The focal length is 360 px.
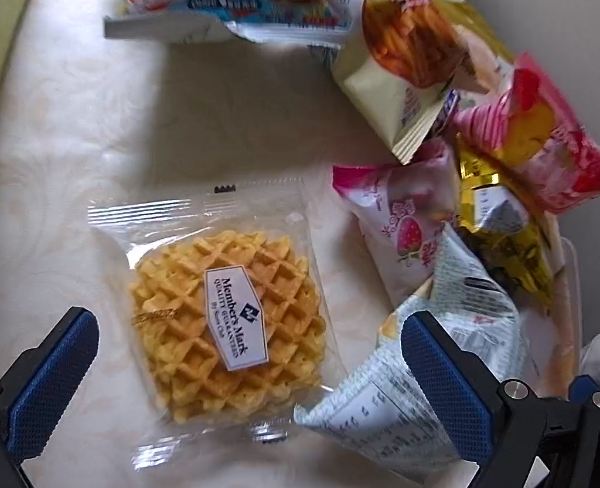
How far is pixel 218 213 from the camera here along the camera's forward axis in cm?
16.6

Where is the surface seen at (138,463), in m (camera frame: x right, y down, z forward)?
(-0.068, 0.102, 0.130)

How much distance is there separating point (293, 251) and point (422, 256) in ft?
0.234

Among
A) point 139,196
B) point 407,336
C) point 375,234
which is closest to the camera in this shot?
point 407,336

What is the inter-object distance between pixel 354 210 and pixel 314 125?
54 millimetres

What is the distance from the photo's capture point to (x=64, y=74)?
0.145 meters

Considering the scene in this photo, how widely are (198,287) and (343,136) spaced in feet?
0.389

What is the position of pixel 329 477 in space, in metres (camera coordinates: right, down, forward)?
(0.019, 0.122, 0.160)

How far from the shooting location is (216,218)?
0.165 metres

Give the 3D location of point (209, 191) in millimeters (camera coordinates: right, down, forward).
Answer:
(-43, -25, 166)

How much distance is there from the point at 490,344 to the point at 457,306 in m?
0.027

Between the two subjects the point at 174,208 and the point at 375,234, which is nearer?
the point at 174,208

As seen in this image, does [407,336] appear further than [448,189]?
No

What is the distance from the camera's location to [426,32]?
0.545 ft

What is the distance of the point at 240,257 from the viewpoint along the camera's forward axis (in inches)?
6.46

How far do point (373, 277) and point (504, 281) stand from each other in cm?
11.0

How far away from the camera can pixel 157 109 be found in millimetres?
163

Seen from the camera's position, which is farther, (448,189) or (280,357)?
(448,189)

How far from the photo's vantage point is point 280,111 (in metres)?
0.191

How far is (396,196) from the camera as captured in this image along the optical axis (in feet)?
0.619

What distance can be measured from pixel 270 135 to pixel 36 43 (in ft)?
0.491

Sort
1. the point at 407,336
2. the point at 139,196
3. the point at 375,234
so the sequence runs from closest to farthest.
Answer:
the point at 407,336 → the point at 139,196 → the point at 375,234

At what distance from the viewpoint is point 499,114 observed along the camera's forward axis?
0.207 metres
